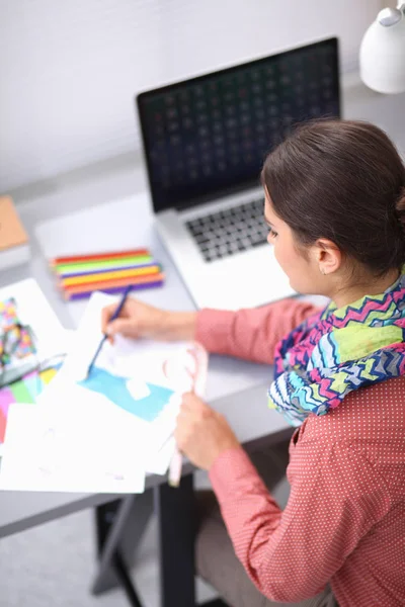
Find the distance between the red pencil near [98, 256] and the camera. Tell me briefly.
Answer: About 6.4 feet from the camera.
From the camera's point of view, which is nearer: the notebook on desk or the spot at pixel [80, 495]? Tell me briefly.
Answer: Going with the spot at pixel [80, 495].
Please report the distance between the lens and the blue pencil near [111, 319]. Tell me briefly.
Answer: I'd estimate 6.1 feet.
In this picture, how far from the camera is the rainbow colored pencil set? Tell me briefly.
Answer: It's roughly 6.3 feet from the lens.
